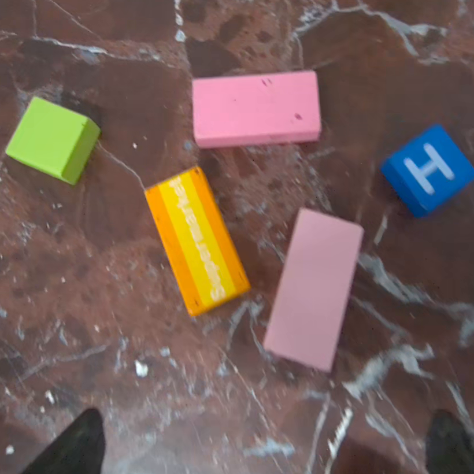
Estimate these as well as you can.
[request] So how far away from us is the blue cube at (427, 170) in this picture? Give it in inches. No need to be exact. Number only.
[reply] 7
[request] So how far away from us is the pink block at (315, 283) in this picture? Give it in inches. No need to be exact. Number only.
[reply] 7
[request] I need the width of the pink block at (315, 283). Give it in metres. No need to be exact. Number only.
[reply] 0.03
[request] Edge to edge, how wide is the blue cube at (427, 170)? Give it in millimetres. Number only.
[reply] 34
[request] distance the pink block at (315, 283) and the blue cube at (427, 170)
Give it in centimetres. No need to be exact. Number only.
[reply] 7
